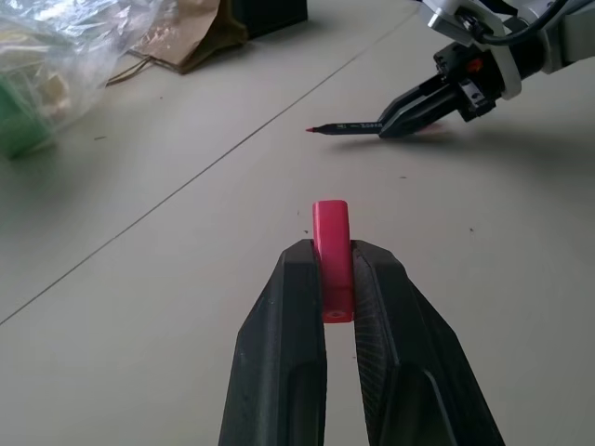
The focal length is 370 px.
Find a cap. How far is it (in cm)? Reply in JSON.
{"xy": [333, 260], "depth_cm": 9.3}
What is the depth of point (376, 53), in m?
0.445
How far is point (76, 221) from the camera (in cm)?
26.3
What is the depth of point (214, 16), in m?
0.415
